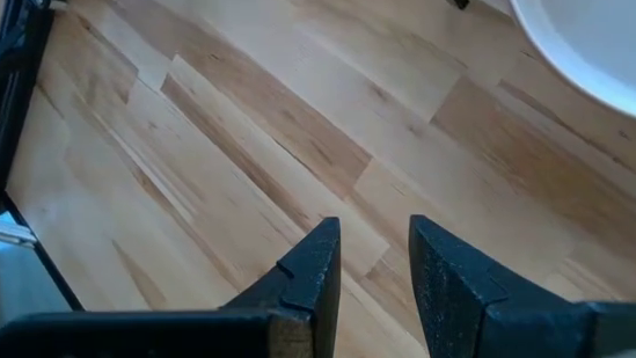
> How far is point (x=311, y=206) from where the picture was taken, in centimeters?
31.5
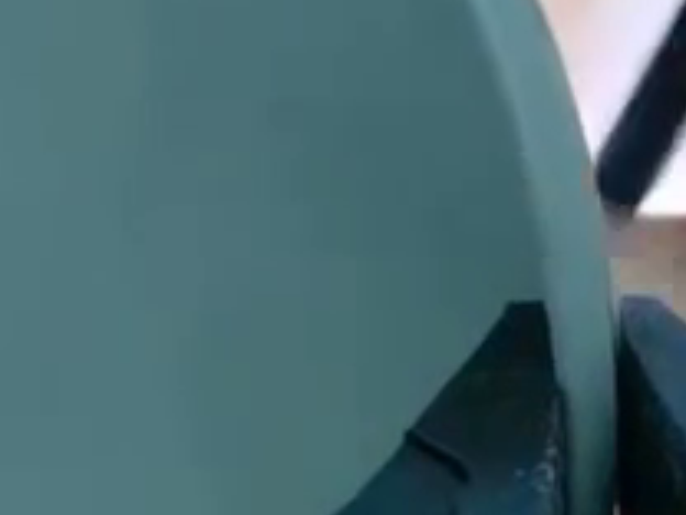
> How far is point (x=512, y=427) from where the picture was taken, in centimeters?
7.6
